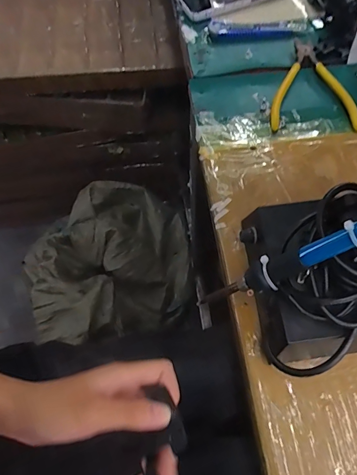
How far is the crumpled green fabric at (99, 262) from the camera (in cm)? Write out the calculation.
Opposite edges: (23, 263), (192, 263)
Physical size ≈ 40.0 cm
Apparent size = 192 − 23 = 169 px
Focal length ≈ 360 px
Distance from the camera = focal length × physical size / apparent size = 360 × 40.0 / 169 = 85.2 cm
